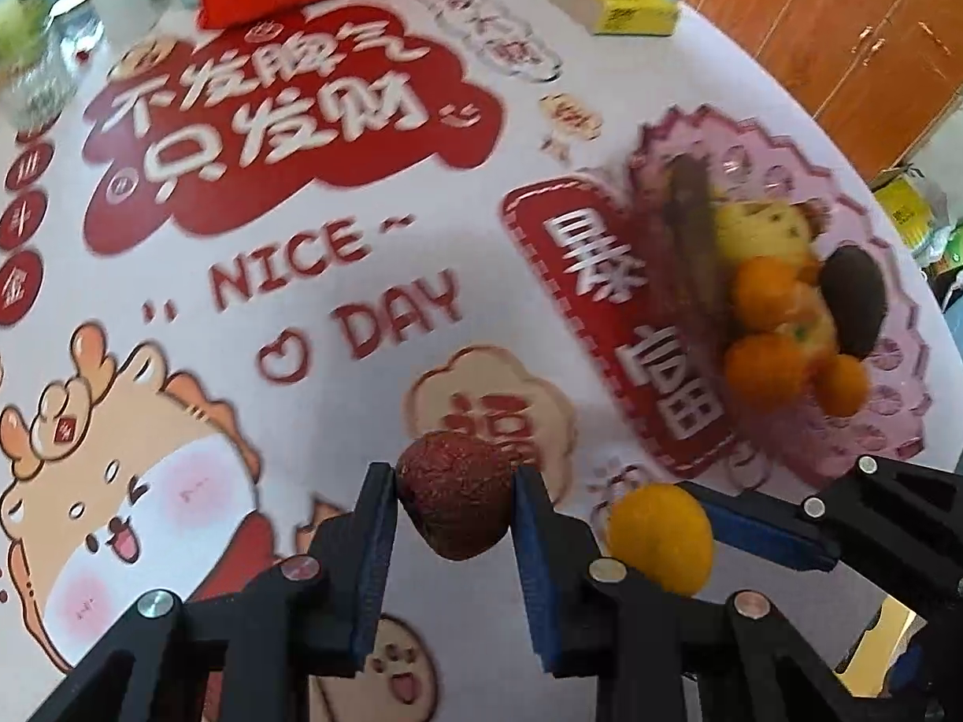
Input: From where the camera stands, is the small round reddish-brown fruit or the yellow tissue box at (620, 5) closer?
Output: small round reddish-brown fruit
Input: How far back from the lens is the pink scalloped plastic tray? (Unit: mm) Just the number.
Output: 292
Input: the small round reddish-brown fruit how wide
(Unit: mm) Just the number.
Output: 27
